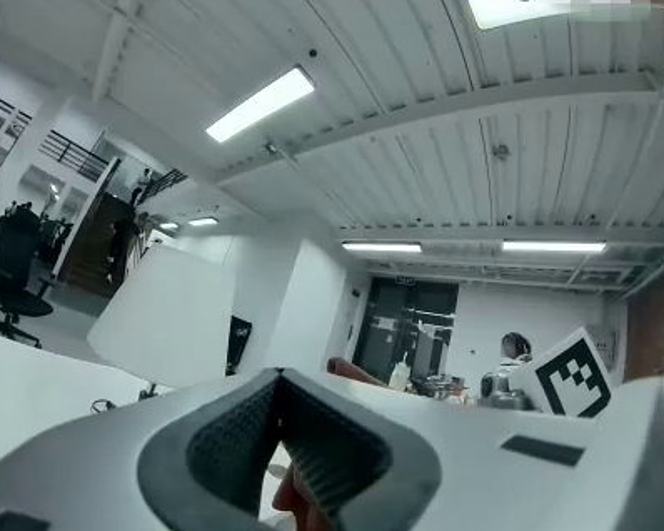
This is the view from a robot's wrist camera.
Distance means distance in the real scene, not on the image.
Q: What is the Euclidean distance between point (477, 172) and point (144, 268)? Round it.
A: Around 2.9 m.
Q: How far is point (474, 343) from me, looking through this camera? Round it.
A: Around 4.1 m.
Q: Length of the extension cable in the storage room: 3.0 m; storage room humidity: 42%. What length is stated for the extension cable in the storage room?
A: 3.0 m.
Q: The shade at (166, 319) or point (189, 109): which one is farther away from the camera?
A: Point (189, 109).
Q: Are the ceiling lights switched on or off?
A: Switched on.
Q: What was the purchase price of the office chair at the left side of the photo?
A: The photo cannot show that.
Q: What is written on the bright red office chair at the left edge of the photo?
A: The office chair at the left edge is black rather than bright red, and no writing is discernible on it.
